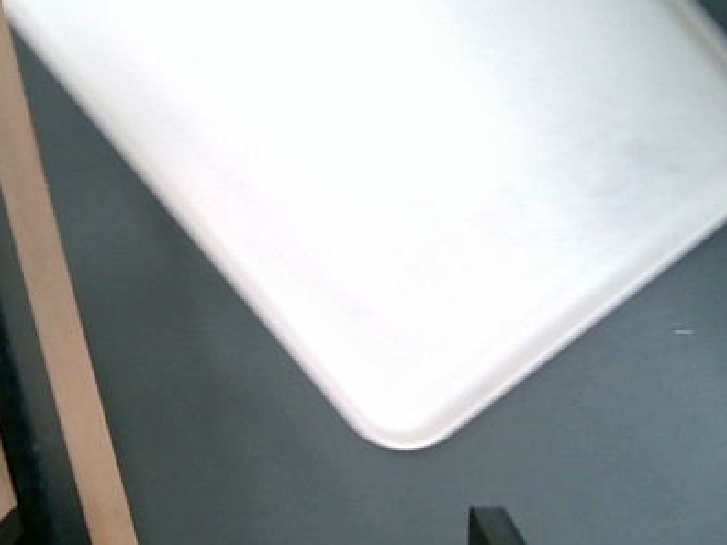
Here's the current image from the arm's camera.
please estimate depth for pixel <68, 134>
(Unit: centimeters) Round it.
Around 39 centimeters.
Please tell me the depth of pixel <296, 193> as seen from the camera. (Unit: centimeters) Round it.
Around 39 centimeters.
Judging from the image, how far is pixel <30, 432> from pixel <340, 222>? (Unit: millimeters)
Around 279 millimeters.
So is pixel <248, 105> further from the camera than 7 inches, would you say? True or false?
True.
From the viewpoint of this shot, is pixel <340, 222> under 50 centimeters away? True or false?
True.
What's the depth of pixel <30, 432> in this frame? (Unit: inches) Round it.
Around 5 inches.
